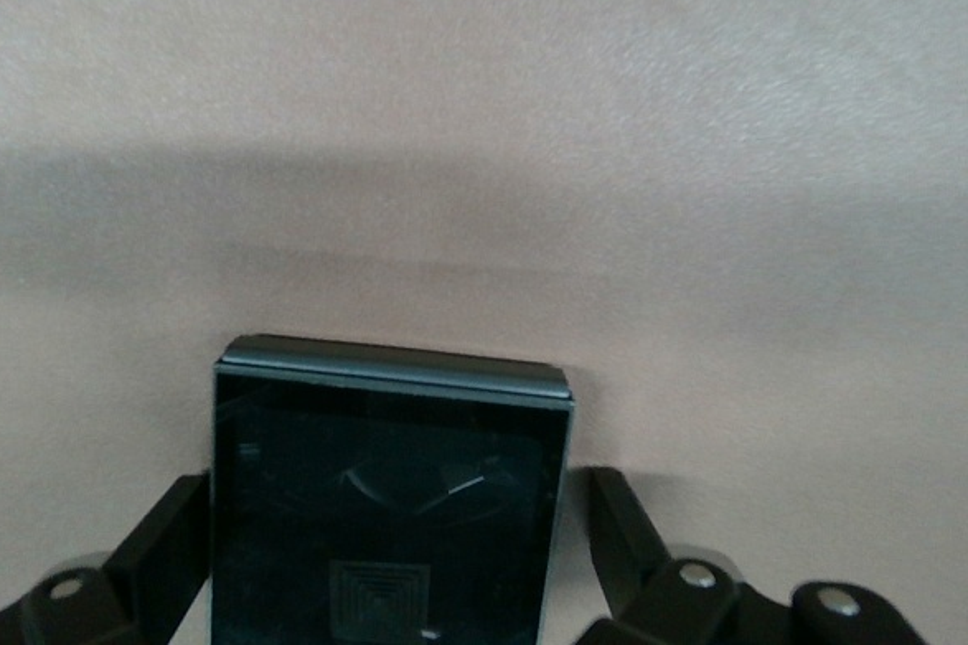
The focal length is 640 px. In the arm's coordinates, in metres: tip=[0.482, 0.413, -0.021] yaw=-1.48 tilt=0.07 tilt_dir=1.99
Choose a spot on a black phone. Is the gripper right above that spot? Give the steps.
Black phone: at (386, 503)
Spot straight below the gripper: (402, 484)
Offset right in the image ≈ 0.001 m
Offset up in the image ≈ 0.013 m (as if seen from straight overhead; perspective puts the point's pixel below the landing spot)
Image right, in the arm's axes = (cos(yaw), sin(yaw)) = (cos(-1.48), sin(-1.48)) = (0.091, -0.996)
Image up, in the arm's axes = (-sin(yaw), cos(yaw)) = (0.996, 0.091)
Move = offset right × image right + offset up × image up = 0.001 × (0.091, -0.996) + 0.013 × (0.996, 0.091) = (0.013, 0.000) m
Target = tip + move = (0.482, 0.413) + (0.013, 0.000) = (0.495, 0.413) m
Length of the move = √(0.013² + 0.000²) = 0.013 m
Lined up (within 0.02 m)? 0.013 < 0.02, so yes
